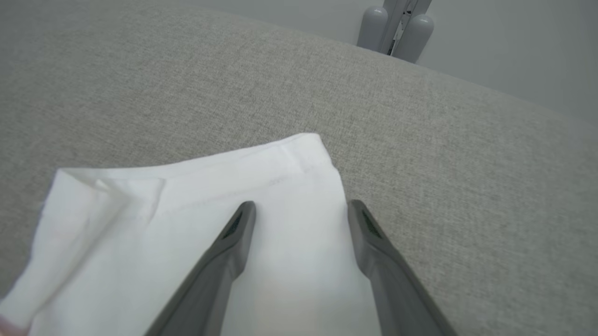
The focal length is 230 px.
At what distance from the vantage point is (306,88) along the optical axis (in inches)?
5.61

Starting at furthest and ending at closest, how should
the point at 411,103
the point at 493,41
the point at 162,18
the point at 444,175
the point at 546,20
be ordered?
the point at 493,41
the point at 546,20
the point at 162,18
the point at 411,103
the point at 444,175

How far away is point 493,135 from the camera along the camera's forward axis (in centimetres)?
12.9

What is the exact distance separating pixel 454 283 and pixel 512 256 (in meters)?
0.031

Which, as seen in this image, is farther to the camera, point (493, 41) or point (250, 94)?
point (493, 41)

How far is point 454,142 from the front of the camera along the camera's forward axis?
12.7 centimetres

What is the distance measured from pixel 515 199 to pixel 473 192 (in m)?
0.021

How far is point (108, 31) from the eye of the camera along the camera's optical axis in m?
0.165

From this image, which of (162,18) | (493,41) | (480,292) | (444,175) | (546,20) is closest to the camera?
(480,292)

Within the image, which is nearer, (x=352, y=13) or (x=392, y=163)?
(x=392, y=163)

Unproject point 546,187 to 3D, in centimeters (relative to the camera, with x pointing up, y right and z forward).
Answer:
(-0.1, 12.7, 11.3)

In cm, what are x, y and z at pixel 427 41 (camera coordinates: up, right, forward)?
(24.6, 21.8, 38.1)

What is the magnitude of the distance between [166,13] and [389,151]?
0.204 m

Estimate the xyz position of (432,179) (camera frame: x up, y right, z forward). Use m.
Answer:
(0.003, 0.068, 0.116)

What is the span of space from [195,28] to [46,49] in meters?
0.112

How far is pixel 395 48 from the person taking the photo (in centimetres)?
39.3

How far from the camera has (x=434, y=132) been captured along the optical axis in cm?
13.0

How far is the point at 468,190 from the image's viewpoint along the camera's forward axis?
111 millimetres

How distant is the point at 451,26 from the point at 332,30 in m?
0.190

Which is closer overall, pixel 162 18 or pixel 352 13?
pixel 162 18

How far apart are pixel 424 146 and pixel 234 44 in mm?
143

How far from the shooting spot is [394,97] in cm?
14.1

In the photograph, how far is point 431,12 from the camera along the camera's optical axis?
344 mm
